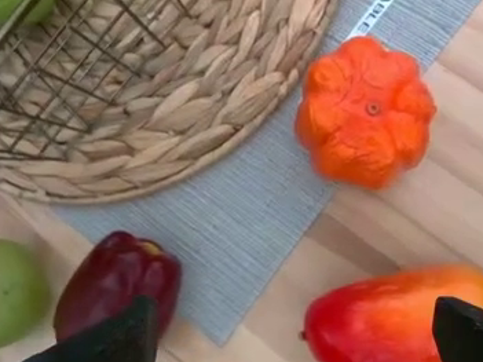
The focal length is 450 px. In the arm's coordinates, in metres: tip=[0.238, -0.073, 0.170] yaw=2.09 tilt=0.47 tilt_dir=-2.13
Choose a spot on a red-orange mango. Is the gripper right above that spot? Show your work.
Red-orange mango: at (416, 324)
Going straight down, the gripper lands at: (340, 284)
Error right in the picture ≈ 0.039 m
Error up in the picture ≈ -0.018 m
Picture right, in the arm's axes = (cos(yaw), sin(yaw)) = (cos(2.09), sin(2.09)) = (-0.496, 0.868)
Picture up, in the arm's axes = (-sin(yaw), cos(yaw)) = (-0.868, -0.496)
Move = error right × picture right + error up × picture up = 0.039 × (-0.496, 0.868) + (-0.018) × (-0.868, -0.496) = (-0.004, 0.043) m
Target = tip + move = (0.238, -0.073) + (-0.004, 0.043) = (0.234, -0.030) m
Length of the move = √((-0.004)² + 0.043²) = 0.043 m
Lined up (within 0.02 m)? 0.043 ≥ 0.02, so no
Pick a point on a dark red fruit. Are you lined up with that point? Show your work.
Dark red fruit: at (117, 284)
Going straight down, the gripper lands at: (340, 284)
Error right in the picture ≈ -0.123 m
Error up in the picture ≈ 0.000 m
Picture right, in the arm's axes = (cos(yaw), sin(yaw)) = (cos(2.09), sin(2.09)) = (-0.496, 0.868)
Picture up, in the arm's axes = (-sin(yaw), cos(yaw)) = (-0.868, -0.496)
Move = error right × picture right + error up × picture up = -0.123 × (-0.496, 0.868) + 0.000 × (-0.868, -0.496) = (0.061, -0.107) m
Target = tip + move = (0.238, -0.073) + (0.061, -0.107) = (0.299, -0.180) m
Length of the move = √(0.061² + (-0.107)²) = 0.123 m
Lined up (within 0.02 m)? 0.123 ≥ 0.02, so no
